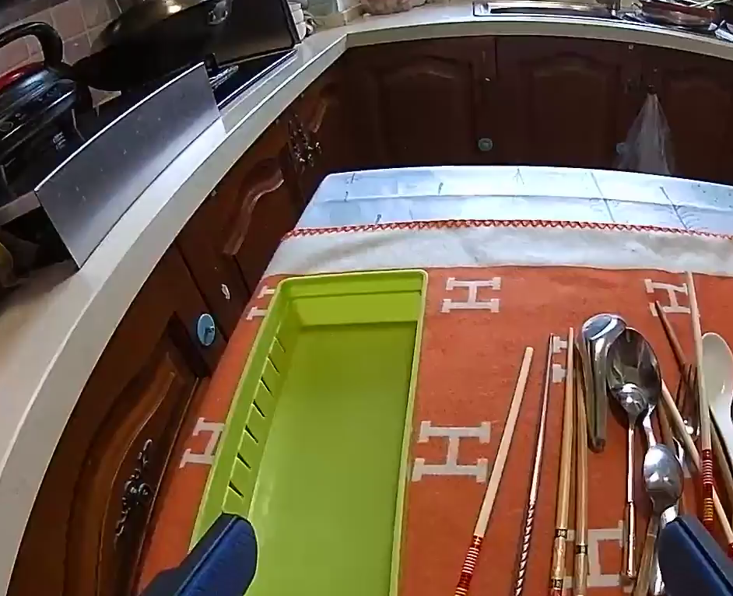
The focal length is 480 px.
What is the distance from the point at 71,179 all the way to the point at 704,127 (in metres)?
1.34

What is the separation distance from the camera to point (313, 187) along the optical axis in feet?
2.93

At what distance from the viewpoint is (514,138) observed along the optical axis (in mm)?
1156

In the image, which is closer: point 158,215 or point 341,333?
point 341,333

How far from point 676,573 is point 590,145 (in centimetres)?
125.1

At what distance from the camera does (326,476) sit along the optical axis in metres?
0.29

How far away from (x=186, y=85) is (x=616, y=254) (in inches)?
21.49

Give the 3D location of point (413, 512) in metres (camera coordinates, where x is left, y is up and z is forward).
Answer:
(-0.025, -0.126, 0.262)

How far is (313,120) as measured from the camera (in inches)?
35.61

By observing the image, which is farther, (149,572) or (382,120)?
(382,120)

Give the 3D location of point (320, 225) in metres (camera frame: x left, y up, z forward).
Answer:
(0.052, 0.082, 0.533)

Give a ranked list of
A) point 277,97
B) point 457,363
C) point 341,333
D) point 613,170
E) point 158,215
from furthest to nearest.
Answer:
point 613,170 > point 277,97 > point 158,215 > point 341,333 > point 457,363

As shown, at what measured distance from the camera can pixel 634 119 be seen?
1035 millimetres

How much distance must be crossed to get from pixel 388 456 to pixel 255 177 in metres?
0.51

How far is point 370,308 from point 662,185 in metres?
0.41

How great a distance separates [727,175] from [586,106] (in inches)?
18.50

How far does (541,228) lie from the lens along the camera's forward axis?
45.2 cm

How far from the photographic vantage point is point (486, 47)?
1.01 metres

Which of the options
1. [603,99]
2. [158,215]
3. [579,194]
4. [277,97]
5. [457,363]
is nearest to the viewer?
[457,363]

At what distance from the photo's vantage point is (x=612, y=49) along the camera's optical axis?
94.0cm

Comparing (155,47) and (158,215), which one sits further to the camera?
(155,47)

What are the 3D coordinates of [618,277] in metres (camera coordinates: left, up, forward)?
(-0.218, 0.025, 0.380)

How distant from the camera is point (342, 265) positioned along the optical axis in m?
0.46
